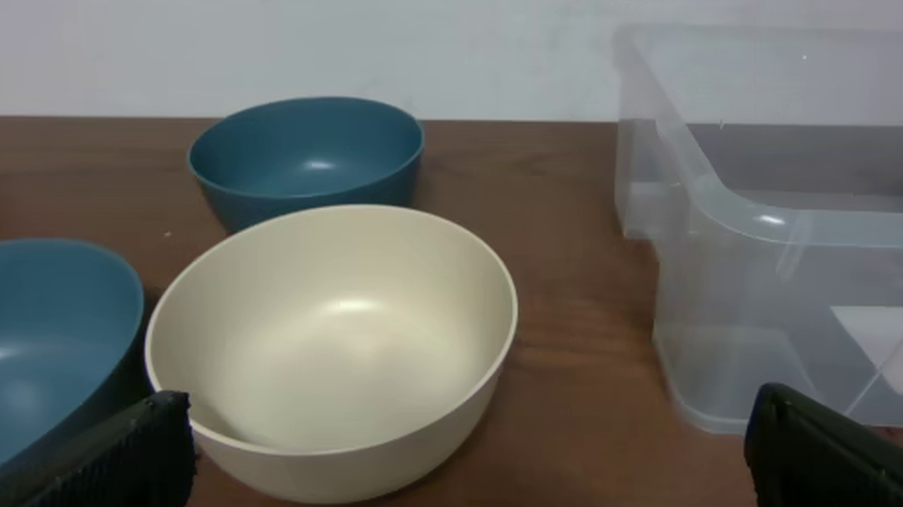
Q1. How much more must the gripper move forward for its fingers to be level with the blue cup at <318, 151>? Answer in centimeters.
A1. 38.5cm.

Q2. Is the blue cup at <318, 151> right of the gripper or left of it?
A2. From what I can see, left.

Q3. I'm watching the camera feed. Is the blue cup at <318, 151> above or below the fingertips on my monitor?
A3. The blue cup at <318, 151> appears above the fingertips in the photo.

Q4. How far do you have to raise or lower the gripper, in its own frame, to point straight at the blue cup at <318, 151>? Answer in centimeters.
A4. It's 9.4cm down in the gripper's frame.

